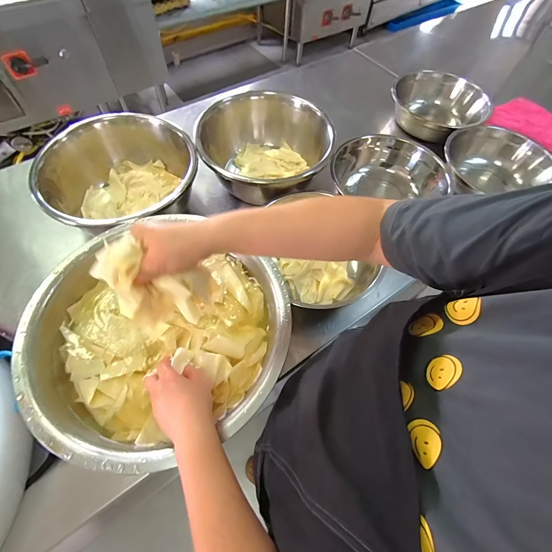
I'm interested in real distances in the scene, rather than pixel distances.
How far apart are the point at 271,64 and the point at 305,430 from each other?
2794 millimetres

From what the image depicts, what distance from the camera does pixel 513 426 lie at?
15.7 cm

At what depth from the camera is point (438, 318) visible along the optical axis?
0.24 metres

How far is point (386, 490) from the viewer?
0.18 metres

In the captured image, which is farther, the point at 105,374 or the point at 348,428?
the point at 105,374

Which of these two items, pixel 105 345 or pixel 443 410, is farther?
pixel 105 345

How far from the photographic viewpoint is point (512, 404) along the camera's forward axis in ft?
0.53

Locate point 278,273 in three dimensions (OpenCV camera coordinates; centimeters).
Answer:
(0.4, -0.5, 48.5)

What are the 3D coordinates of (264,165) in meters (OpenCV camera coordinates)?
(-0.027, -0.274, 0.734)

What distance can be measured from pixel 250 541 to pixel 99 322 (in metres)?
0.37

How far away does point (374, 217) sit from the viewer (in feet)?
1.10

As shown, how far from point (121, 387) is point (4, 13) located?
5.217 ft

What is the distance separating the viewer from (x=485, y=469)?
0.514 ft

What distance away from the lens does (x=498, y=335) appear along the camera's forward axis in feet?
0.64

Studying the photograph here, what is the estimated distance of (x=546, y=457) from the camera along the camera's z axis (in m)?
0.14

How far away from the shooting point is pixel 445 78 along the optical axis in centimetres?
87.1

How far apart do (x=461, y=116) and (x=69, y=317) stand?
1.11m

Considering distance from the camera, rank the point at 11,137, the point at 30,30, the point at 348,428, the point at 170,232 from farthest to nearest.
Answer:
1. the point at 11,137
2. the point at 30,30
3. the point at 170,232
4. the point at 348,428

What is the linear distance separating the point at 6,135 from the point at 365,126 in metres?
1.62

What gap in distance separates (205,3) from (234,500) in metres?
2.43

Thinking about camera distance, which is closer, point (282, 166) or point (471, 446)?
point (471, 446)

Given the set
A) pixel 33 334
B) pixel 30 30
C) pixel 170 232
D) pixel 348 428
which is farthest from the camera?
pixel 30 30

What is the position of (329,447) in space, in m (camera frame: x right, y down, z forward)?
(0.042, 0.136, 0.236)
